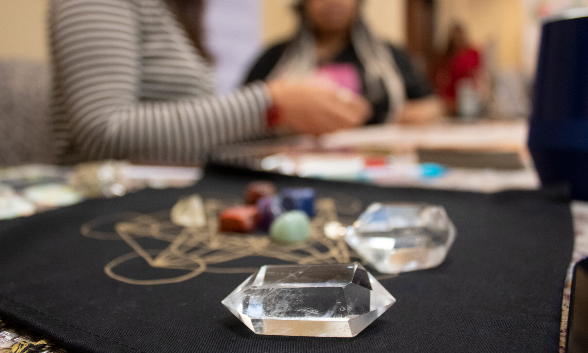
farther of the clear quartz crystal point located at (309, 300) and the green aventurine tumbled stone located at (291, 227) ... the green aventurine tumbled stone
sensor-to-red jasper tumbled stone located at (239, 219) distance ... 0.264 metres
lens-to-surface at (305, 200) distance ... 0.295 metres
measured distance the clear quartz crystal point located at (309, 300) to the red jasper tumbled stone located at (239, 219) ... 0.108 metres
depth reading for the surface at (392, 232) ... 0.214 metres
